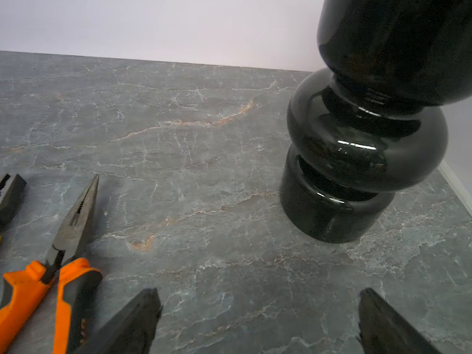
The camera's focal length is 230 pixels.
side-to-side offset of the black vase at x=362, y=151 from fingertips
right: 5.6cm
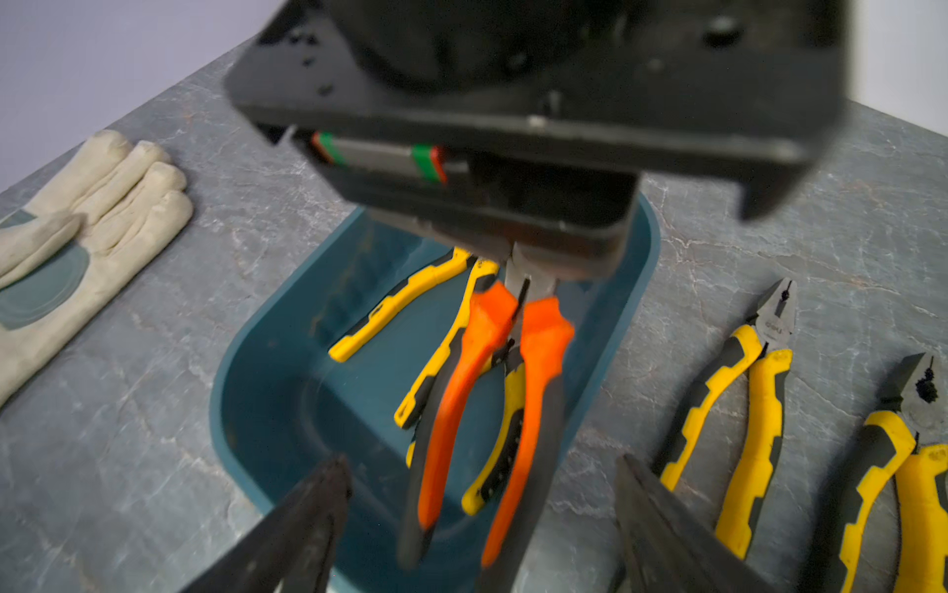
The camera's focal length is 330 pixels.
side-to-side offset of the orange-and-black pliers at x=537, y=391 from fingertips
right: 2.0cm
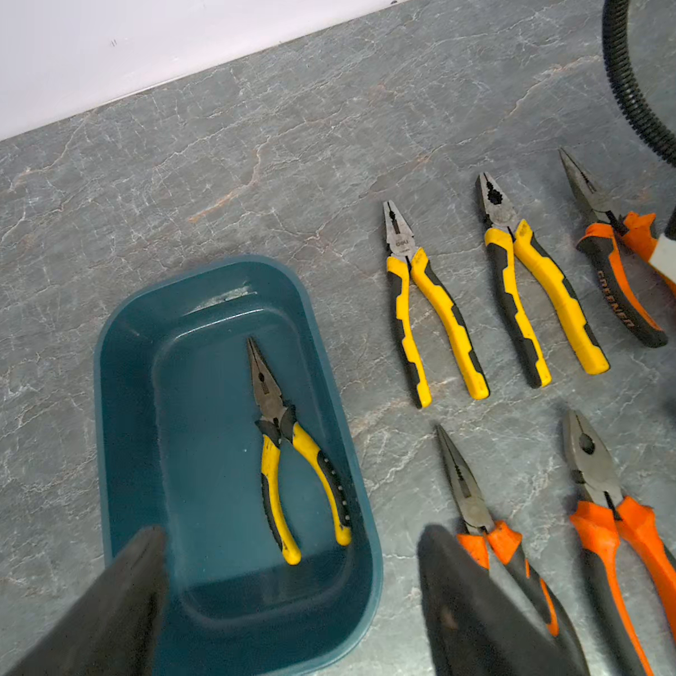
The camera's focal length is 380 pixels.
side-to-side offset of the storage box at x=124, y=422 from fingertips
left: 11.9cm
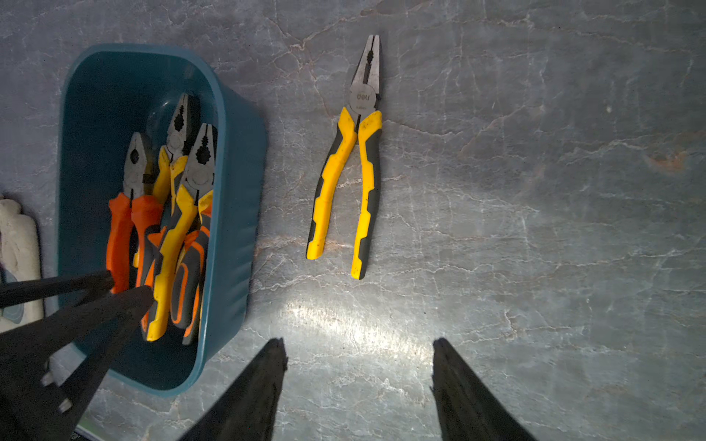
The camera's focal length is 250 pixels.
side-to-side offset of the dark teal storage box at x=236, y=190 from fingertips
left: 9.2cm
